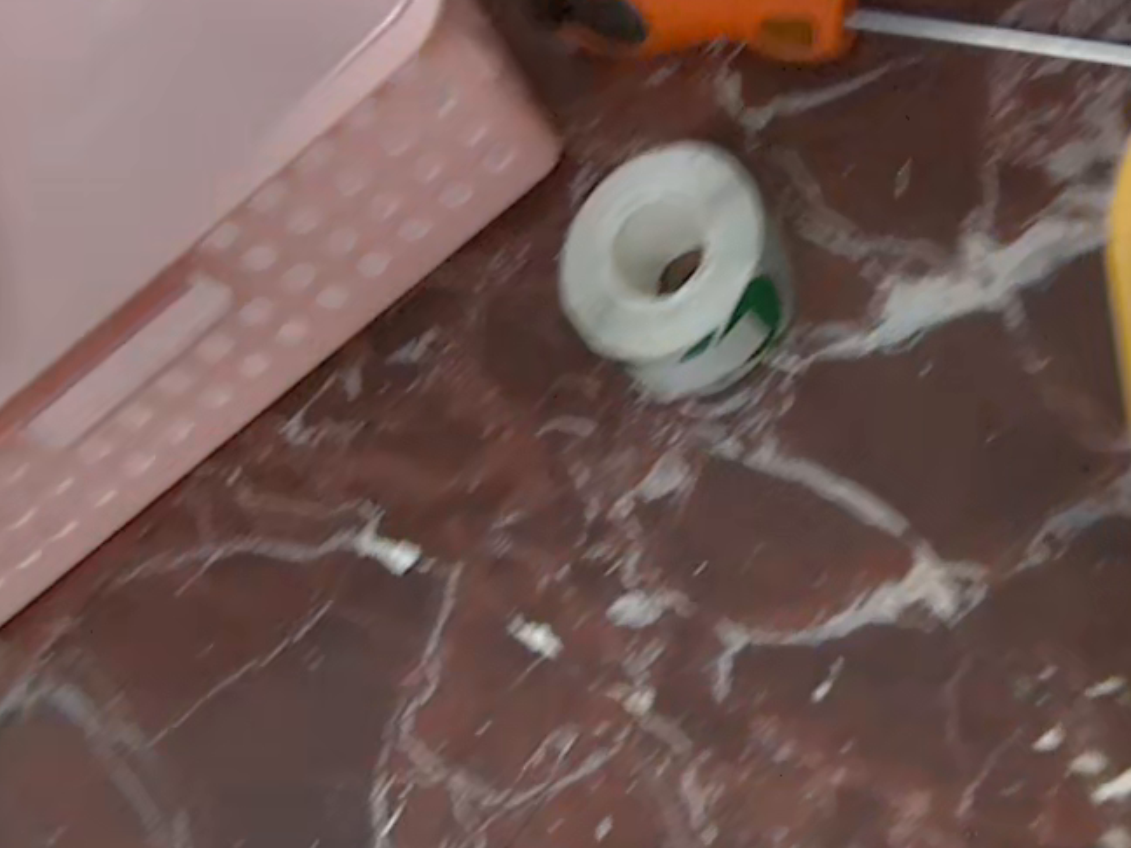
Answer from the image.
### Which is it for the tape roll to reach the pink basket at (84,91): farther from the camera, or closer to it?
farther

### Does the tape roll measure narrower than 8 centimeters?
yes

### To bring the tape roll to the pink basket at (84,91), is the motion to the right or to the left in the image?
left

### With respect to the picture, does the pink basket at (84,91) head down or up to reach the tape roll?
down

